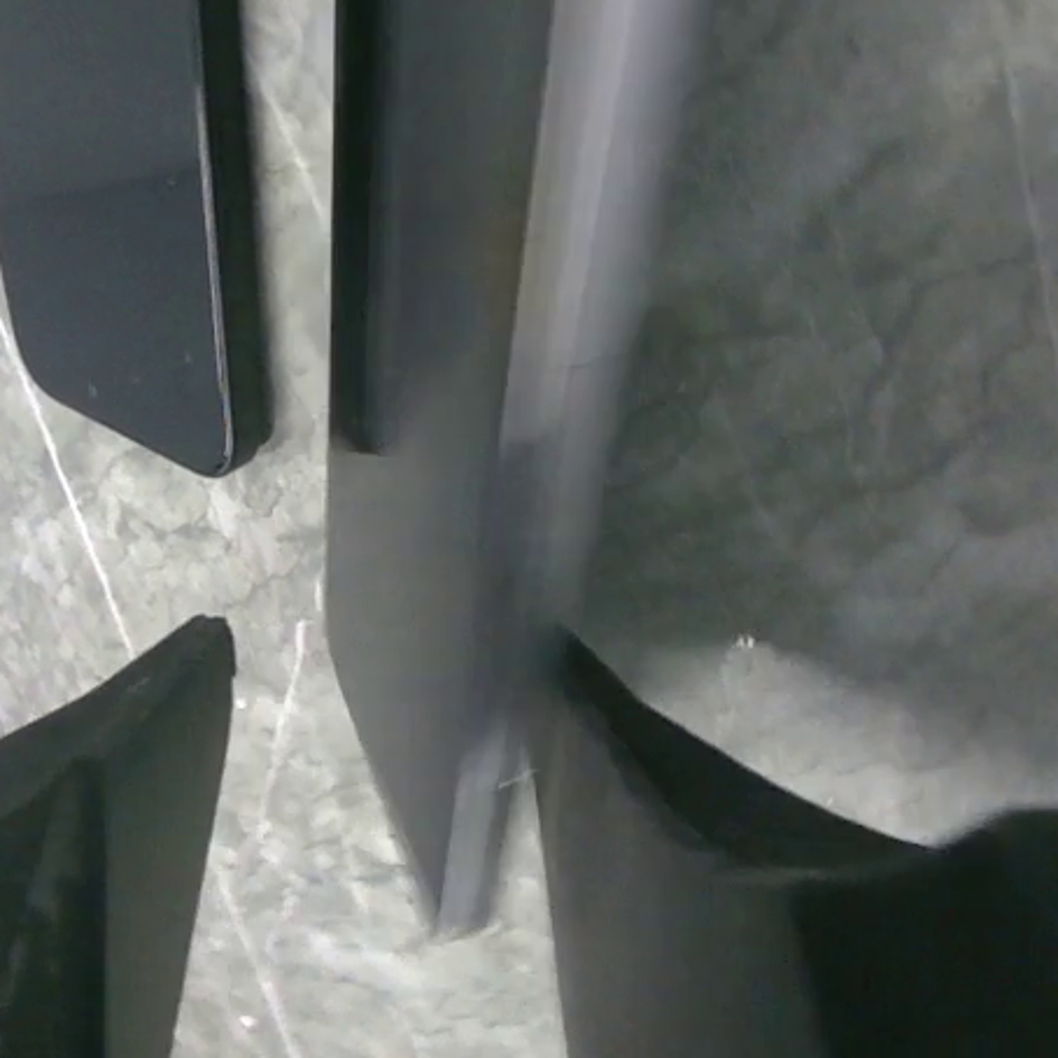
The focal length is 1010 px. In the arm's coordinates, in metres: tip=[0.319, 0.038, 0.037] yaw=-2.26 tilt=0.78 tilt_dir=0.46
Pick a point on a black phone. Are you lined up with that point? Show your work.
Black phone: pixel (96, 38)
Where the gripper would land, going straight down: (490, 559)
Gap right in the picture ≈ -0.077 m
Gap up in the picture ≈ 0.073 m
Picture right, in the arm's axes = (cos(yaw), sin(yaw)) = (cos(-2.26), sin(-2.26)) = (-0.636, -0.772)
Picture up, in the arm's axes = (-sin(yaw), cos(yaw)) = (0.772, -0.636)
Move = gap right · picture right + gap up · picture up = -0.077 · (-0.636, -0.772) + 0.073 · (0.772, -0.636) = (0.105, 0.013) m
Target = tip + move = (0.319, 0.038) + (0.105, 0.013) = (0.424, 0.051) m
Distance to move = √(0.105² + 0.013²) = 0.106 m
Lined up (within 0.02 m)? 0.106 ≥ 0.02, so no
